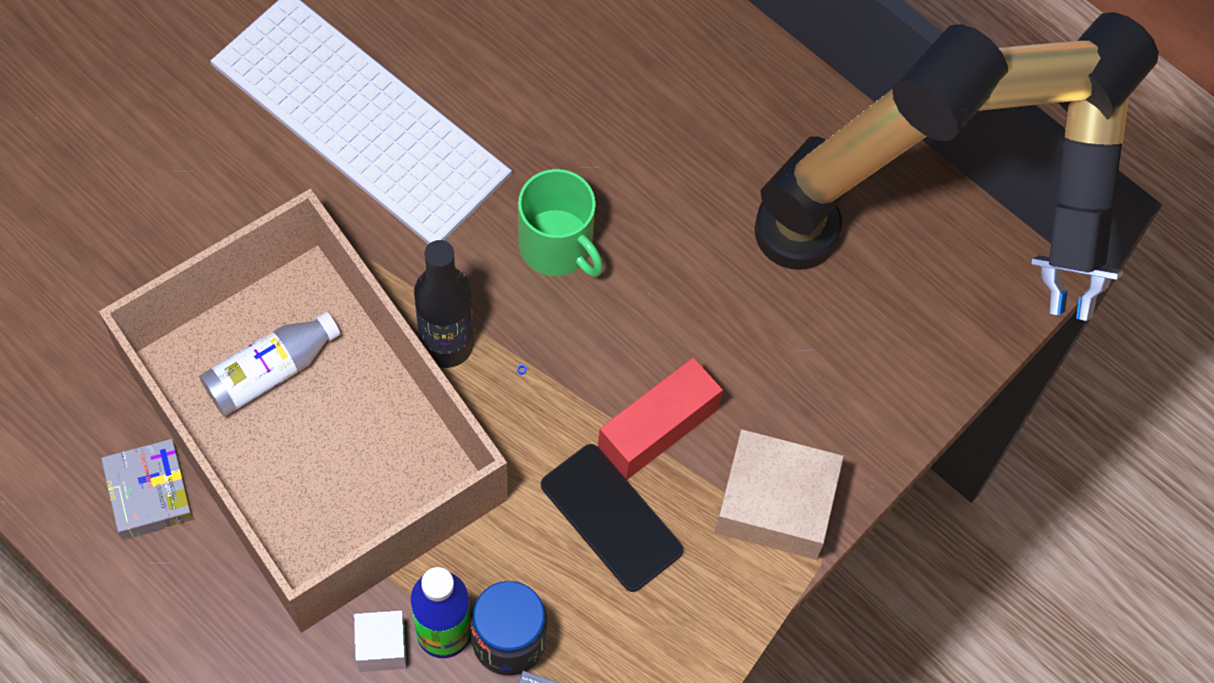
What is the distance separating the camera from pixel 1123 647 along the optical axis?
2.965 meters

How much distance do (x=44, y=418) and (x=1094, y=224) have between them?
3.704 ft

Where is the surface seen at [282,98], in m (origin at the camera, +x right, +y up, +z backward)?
(-0.377, 0.282, -2.378)

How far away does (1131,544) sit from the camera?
302.7 cm

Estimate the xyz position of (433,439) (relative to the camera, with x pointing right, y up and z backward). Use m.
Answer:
(-0.189, -0.107, -2.234)

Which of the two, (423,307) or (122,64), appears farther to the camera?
(122,64)

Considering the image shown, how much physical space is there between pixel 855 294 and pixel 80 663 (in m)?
1.279

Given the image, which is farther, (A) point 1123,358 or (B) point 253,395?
(A) point 1123,358

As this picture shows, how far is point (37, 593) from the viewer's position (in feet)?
9.626

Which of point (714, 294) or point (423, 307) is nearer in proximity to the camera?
point (423, 307)

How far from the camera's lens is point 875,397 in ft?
7.470

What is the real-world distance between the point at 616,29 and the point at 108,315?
0.703 meters

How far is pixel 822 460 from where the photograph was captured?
2181 millimetres

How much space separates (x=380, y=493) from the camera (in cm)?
220.7

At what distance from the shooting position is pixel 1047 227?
2340 millimetres

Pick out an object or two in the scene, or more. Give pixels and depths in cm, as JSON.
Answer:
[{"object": "bottle", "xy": [266, 362], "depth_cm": 220.7}, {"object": "cube", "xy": [379, 641], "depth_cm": 209.7}]

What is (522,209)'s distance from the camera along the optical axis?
2.278 metres

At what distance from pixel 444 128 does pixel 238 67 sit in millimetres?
253
